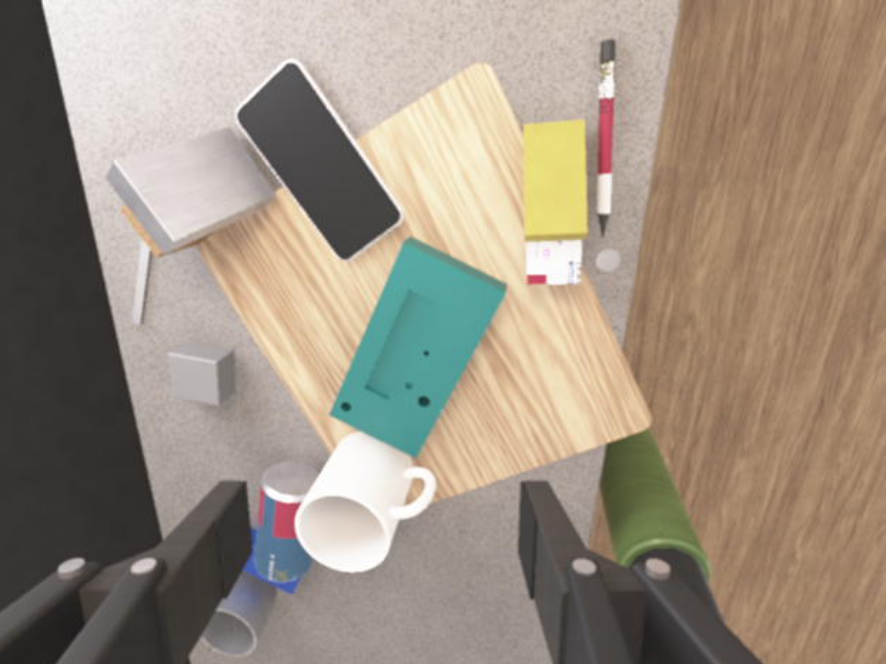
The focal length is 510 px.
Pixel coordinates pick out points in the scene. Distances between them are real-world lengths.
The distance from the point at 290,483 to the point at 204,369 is 148 mm.
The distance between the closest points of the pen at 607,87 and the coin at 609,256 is 11 mm.
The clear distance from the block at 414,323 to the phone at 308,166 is 14 mm.
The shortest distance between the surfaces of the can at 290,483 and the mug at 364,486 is 5 mm.
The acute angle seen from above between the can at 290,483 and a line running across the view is 78 deg.
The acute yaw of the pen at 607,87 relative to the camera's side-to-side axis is 85 deg.
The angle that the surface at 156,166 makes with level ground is 64 deg.
